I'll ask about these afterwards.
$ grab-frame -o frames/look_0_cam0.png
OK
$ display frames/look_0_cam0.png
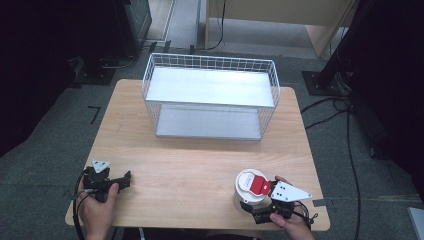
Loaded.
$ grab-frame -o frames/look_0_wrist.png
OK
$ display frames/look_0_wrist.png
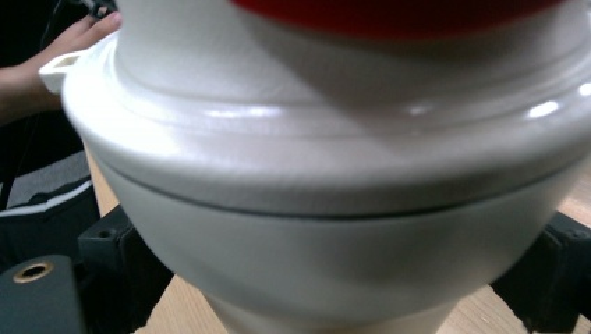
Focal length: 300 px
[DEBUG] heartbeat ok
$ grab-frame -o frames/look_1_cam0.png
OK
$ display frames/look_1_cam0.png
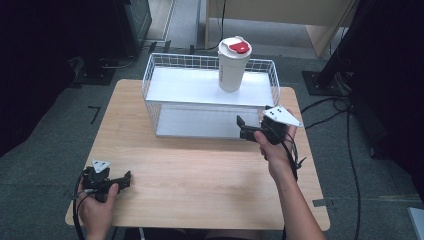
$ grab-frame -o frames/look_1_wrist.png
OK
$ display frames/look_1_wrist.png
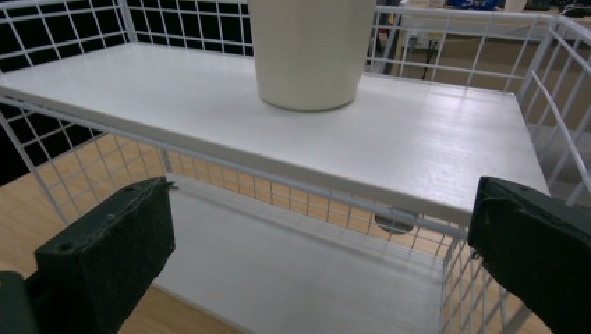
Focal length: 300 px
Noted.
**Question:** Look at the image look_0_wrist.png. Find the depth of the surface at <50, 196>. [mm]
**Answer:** 295 millimeters

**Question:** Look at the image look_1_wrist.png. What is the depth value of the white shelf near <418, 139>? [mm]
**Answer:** 161 millimeters

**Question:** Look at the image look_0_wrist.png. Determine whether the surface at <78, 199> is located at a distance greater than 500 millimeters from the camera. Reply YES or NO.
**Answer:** NO

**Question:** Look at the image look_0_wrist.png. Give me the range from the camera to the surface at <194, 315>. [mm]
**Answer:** 163 millimeters

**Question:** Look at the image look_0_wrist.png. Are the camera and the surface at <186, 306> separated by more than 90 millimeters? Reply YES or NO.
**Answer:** YES

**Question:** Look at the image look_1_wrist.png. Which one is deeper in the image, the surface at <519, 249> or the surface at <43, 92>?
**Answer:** The surface at <43, 92>

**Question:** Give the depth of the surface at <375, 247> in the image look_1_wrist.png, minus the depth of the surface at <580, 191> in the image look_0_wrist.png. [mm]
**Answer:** 142 millimeters

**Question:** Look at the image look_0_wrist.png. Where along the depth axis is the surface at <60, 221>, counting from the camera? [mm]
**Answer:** 288 millimeters

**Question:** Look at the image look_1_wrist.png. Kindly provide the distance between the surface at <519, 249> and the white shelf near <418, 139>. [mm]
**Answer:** 96 millimeters

